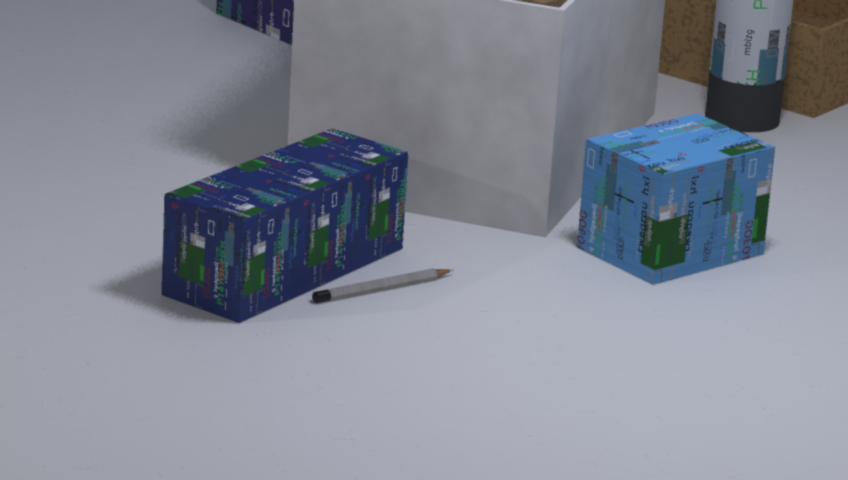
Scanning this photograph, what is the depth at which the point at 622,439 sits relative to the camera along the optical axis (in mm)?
1824

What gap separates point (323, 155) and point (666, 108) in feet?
1.48

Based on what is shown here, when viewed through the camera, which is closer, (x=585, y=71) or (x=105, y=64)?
(x=585, y=71)

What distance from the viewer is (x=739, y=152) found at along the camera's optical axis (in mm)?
2074

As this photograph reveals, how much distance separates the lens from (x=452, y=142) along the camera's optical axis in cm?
212.7

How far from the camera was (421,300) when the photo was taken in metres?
2.01

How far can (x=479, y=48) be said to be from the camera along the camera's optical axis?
6.874 ft

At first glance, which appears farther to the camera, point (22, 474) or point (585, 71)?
point (585, 71)

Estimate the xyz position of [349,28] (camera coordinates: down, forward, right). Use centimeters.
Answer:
(-15.1, 212.3, -5.3)

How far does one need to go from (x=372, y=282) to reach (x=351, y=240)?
0.04 m

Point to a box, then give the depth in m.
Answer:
[675,197], 2.041 m

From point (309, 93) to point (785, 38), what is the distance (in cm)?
42.1

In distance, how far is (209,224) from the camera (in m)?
1.94

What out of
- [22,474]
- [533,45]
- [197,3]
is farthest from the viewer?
[197,3]

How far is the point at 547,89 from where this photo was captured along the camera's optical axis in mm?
2088

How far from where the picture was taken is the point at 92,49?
2458 mm

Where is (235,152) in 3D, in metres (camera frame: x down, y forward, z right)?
(-0.066, 2.251, -0.143)

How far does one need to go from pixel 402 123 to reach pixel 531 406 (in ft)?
1.12
